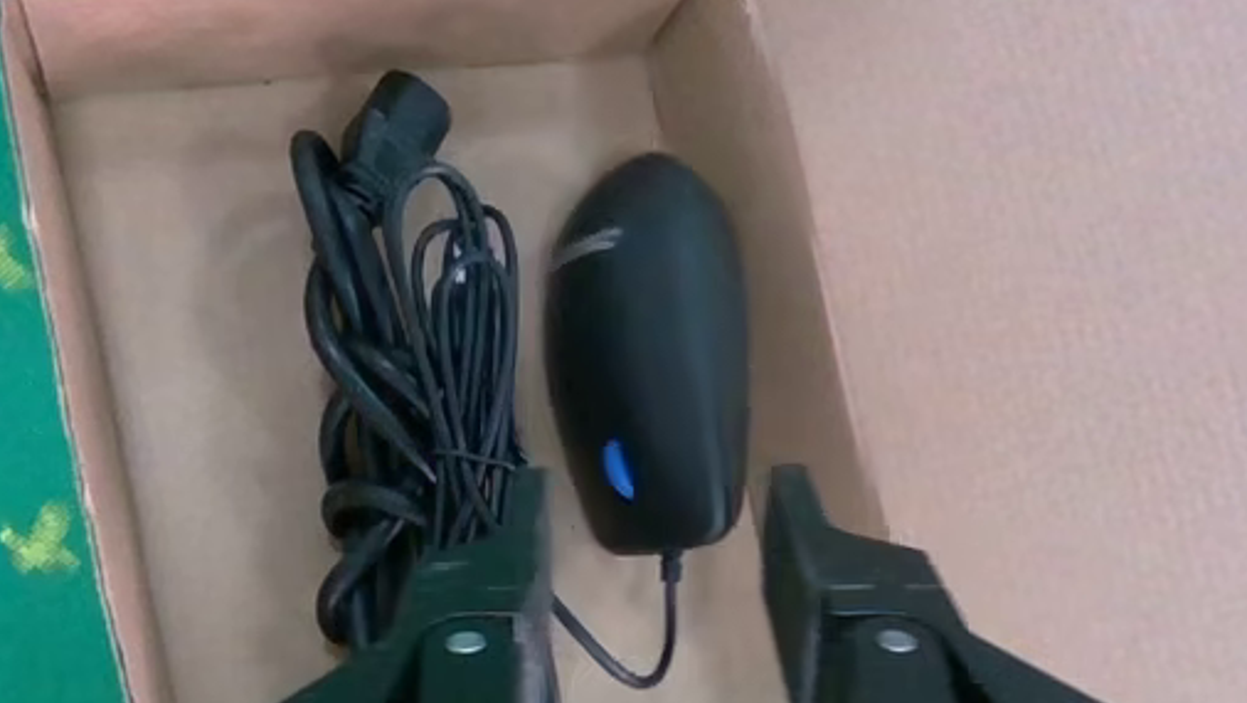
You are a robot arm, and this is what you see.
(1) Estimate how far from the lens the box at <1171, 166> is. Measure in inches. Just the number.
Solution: 9.4
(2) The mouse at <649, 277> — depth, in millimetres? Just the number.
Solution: 266
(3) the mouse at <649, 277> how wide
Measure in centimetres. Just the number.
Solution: 5.2
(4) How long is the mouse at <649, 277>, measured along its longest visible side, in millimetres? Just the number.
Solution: 103
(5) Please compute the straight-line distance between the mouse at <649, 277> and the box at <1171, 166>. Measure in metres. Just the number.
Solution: 0.120
